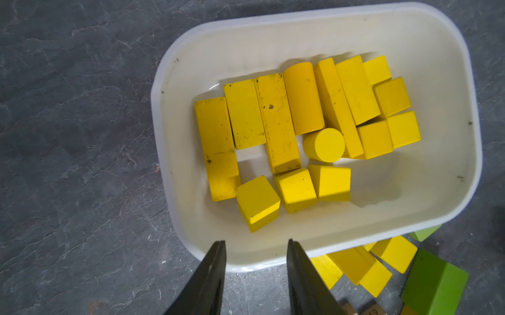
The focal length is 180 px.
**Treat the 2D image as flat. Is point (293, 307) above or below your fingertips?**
below

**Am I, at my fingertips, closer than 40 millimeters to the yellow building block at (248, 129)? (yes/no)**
no

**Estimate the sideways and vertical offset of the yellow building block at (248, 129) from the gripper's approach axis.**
6 millimeters to the left, 31 millimeters up

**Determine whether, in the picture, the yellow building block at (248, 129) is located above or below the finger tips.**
above

